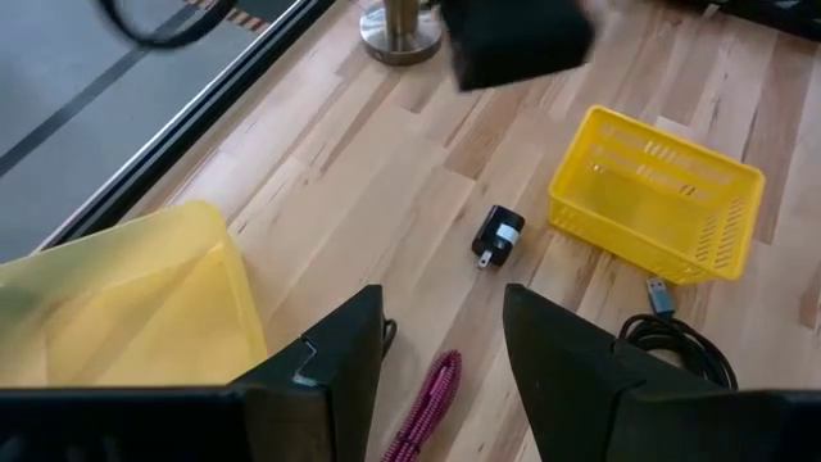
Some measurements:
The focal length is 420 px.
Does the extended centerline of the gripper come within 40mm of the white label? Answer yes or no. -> No.
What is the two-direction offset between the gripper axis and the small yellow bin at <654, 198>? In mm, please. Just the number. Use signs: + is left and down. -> (-227, 50)
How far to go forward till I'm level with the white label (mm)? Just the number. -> 240
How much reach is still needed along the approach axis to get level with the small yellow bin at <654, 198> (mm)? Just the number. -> 300
